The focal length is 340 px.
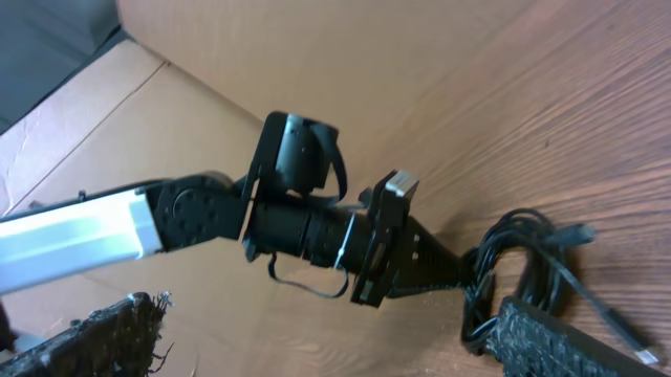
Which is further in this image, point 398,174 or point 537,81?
point 537,81

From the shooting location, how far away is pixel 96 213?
26.8 centimetres

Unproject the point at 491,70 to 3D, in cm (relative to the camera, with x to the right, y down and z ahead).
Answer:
(24.0, -17.6, 51.2)

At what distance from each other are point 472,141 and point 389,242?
0.796ft

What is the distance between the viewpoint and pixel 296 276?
2.838ft

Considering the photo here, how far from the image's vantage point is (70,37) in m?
1.341

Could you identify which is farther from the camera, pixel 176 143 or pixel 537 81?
pixel 176 143

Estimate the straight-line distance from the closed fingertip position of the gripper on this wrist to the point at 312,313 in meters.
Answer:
0.586

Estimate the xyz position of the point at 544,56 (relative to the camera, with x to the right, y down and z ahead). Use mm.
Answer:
(258, -159, 410)

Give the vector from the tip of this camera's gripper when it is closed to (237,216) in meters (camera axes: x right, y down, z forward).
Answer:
(-0.077, -0.011, 0.182)

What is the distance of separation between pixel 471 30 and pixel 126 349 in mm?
655

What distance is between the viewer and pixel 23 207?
0.855 m

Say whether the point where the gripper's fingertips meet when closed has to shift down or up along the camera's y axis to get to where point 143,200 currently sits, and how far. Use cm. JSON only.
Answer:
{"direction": "up", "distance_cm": 2.4}

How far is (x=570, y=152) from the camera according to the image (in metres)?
0.299

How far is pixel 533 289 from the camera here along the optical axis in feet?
0.843

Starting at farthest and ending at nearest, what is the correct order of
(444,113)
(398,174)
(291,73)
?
1. (291,73)
2. (444,113)
3. (398,174)

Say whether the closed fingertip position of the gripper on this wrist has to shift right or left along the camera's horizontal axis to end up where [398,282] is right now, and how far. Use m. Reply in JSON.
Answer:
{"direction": "right", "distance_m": 0.059}

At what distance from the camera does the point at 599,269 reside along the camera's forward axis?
22.8 cm

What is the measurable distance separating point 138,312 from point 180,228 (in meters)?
0.205

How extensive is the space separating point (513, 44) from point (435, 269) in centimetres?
38.0

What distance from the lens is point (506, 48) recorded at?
0.504 m

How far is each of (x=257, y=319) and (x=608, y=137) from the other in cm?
92.7

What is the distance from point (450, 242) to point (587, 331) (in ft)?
0.579

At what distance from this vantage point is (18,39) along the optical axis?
1.363m

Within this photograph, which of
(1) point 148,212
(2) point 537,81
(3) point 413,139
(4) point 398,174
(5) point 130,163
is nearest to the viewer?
(1) point 148,212

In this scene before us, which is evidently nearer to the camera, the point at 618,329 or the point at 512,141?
the point at 618,329

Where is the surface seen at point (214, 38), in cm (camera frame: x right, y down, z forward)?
(-30.0, -37.8, 85.8)
